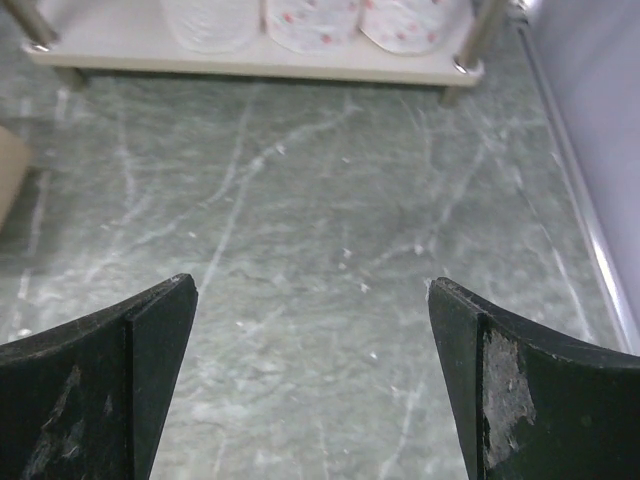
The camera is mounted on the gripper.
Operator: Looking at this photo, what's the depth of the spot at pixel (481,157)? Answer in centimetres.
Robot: 47.6 centimetres
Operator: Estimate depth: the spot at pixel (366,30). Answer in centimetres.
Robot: 43.3 centimetres
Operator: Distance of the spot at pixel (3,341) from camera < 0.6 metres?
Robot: yes
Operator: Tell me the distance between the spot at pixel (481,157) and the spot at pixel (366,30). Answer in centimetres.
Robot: 20.0 centimetres
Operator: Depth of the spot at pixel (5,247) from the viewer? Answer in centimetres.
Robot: 39.6 centimetres
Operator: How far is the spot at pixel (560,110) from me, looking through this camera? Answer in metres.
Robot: 0.553 metres
